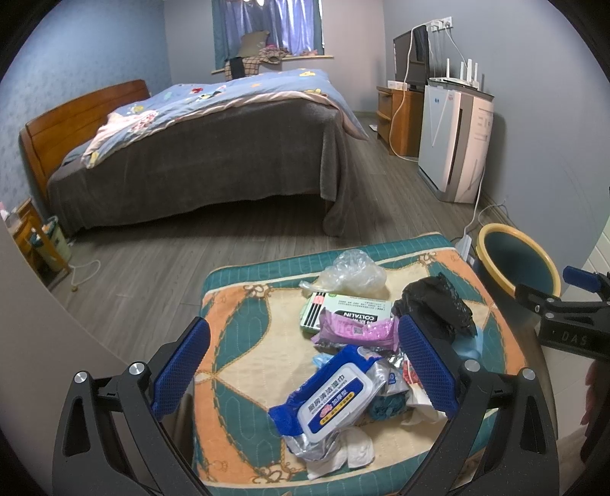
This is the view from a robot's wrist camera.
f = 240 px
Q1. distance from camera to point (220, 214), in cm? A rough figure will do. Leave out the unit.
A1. 104

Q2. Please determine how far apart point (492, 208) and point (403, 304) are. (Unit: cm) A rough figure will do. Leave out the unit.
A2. 105

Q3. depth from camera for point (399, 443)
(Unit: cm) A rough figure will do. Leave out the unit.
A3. 20

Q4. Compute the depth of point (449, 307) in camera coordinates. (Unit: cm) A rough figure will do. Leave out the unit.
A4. 28

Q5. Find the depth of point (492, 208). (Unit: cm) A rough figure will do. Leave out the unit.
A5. 89

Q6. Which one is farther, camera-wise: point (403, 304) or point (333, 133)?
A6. point (333, 133)

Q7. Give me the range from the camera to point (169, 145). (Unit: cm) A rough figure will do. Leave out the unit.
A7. 74

